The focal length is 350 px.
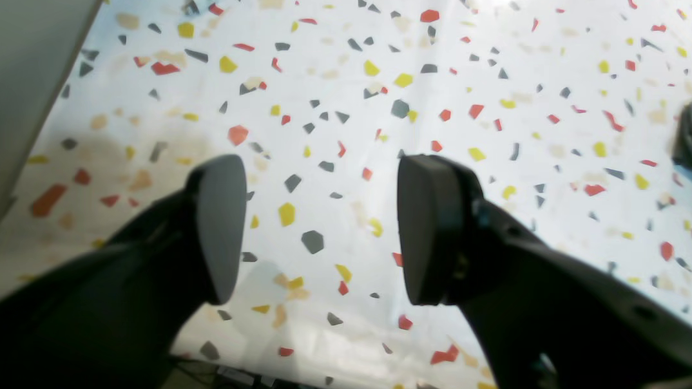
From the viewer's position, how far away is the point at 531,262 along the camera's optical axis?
7.1cm

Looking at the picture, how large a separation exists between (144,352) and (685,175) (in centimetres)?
36.9

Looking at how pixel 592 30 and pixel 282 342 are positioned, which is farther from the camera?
pixel 592 30

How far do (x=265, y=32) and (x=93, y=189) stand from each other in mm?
152

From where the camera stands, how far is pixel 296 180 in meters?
0.23

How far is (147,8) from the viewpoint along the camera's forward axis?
0.23 metres

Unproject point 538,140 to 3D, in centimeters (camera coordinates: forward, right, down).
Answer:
(26.2, 14.0, -3.9)

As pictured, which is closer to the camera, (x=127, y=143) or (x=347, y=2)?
(x=127, y=143)

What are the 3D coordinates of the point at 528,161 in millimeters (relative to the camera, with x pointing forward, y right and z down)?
(257, 130, -23)

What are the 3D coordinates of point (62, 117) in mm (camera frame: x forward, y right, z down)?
(197, -167, -45)

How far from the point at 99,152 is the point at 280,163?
0.354ft

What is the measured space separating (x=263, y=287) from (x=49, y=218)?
0.413ft

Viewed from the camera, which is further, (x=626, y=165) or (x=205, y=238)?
(x=626, y=165)

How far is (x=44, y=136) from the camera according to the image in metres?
0.19

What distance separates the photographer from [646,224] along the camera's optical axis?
0.860 feet

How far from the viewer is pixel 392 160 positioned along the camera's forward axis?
23.9cm

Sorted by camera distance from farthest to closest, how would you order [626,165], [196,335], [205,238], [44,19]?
1. [626,165]
2. [44,19]
3. [196,335]
4. [205,238]

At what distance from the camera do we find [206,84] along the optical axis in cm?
22.8

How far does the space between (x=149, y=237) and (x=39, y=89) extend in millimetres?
217

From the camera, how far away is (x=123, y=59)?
0.22m

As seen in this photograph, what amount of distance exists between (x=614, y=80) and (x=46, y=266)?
0.41 meters

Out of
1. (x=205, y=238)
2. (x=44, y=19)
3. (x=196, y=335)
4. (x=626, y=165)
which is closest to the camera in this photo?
(x=205, y=238)

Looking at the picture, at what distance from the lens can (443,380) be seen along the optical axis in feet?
0.67
